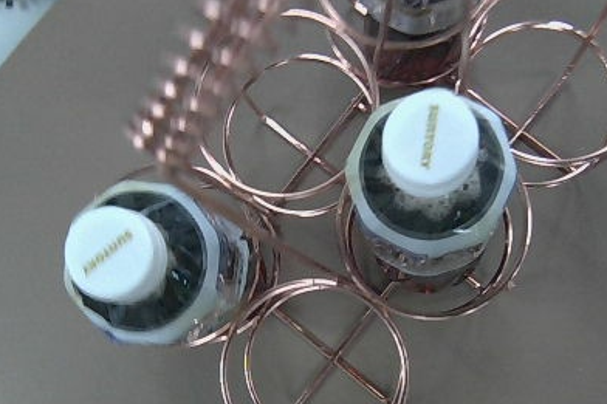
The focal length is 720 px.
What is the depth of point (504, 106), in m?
0.42
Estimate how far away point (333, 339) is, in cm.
42.7
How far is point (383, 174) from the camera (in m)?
0.26
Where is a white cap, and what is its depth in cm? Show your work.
Position in the image: (432, 130)
Edges: (431, 89), (431, 197)
Size in pixels = 197 − 89 = 108 px
True size ≈ 3.5 cm
Depth = focal length × true size ÷ size in pixels = 720 × 3.5 ÷ 108 = 23.3 cm
